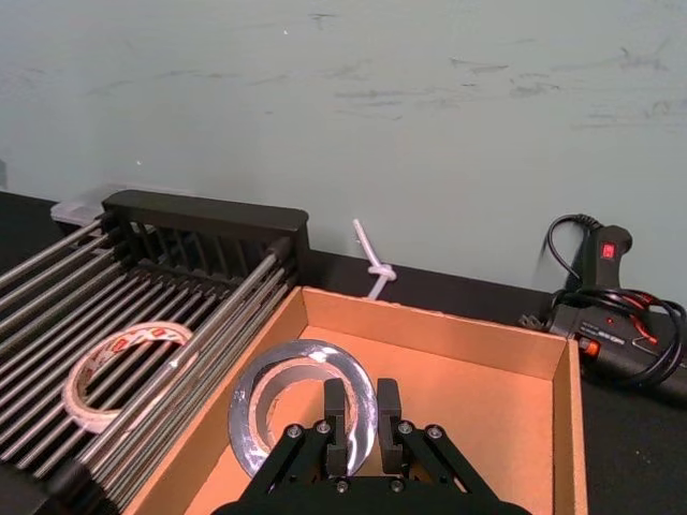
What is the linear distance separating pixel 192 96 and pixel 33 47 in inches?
9.05

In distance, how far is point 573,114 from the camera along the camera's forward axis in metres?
0.293

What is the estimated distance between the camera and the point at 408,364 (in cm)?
31.1

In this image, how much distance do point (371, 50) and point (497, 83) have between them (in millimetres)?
98

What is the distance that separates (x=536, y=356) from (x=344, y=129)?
0.786 ft

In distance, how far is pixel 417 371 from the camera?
0.997 ft

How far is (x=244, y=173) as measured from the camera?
449mm

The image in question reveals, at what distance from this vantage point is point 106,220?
0.389 metres

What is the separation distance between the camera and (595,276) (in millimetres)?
291

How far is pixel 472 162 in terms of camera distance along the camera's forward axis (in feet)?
1.114

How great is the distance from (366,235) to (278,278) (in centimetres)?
13.5

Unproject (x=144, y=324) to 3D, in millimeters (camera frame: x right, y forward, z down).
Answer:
(-161, 335, 49)

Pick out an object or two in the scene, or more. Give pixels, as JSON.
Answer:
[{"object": "roll", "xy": [301, 420]}]

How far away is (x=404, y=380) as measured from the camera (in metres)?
0.298

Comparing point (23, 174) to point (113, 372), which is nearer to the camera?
point (113, 372)

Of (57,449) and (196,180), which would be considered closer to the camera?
(57,449)

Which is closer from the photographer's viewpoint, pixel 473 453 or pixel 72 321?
pixel 473 453

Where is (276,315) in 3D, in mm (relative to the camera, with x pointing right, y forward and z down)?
(-51, 308, 38)
